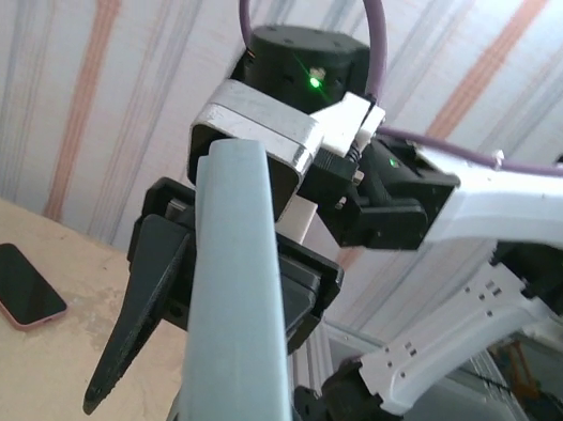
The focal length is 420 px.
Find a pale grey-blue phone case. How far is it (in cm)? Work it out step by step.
Pixel: (232, 353)
Opposite edges: (188, 325), (284, 325)
Span in pixels = 284 - 188 = 96 px
Real span ≈ 1.5 cm
Distance from the camera = focal length * real span / span in pixels = 420 * 1.5 / 96 = 6.6 cm
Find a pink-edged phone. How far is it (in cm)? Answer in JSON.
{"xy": [15, 284], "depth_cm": 55.4}
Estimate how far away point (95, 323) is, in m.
0.577
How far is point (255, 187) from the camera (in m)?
0.082
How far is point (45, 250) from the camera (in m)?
0.643
